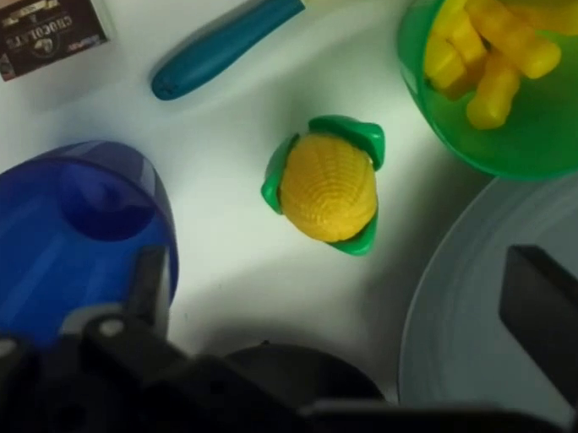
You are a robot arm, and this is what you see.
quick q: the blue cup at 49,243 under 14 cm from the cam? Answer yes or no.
no
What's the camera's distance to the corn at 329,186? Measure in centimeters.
21.7
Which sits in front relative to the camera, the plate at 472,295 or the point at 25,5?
point at 25,5
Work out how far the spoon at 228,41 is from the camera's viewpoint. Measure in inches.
10.0
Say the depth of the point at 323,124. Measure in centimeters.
25.0
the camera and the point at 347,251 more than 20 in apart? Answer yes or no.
no
